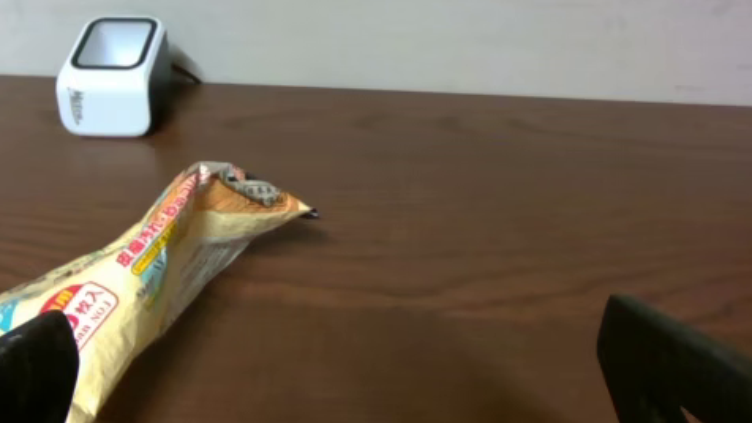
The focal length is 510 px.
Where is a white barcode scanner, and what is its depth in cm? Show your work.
Position in the image: (116, 67)
Edges: (57, 77), (168, 77)
Apparent size = 168 - 57 = 111 px
Physical size ≈ 10.2 cm
Depth = focal length * physical size / apparent size = 510 * 10.2 / 111 = 46.9 cm
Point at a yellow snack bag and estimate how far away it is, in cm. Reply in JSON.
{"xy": [122, 291], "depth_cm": 23.4}
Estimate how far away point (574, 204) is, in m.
0.417
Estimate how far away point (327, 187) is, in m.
0.431
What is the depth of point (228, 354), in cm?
28.8
